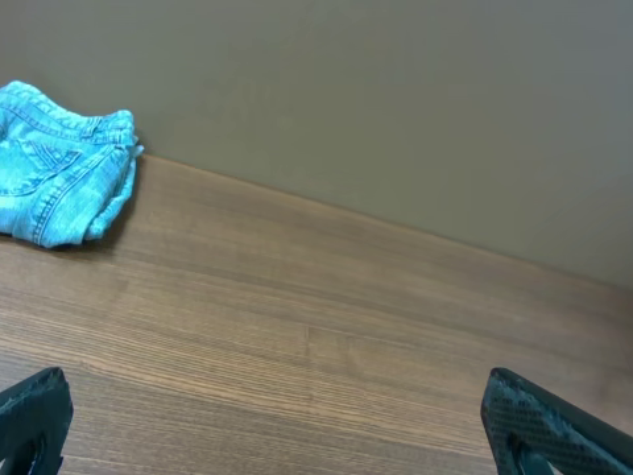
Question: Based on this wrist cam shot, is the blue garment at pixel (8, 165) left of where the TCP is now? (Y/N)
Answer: Y

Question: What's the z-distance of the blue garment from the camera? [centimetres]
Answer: 42.0cm

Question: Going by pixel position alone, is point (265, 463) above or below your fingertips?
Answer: below

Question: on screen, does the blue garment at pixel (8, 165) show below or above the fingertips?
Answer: above

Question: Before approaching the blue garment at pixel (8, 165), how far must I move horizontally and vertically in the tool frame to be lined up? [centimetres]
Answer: left 26.9cm; down 4.8cm

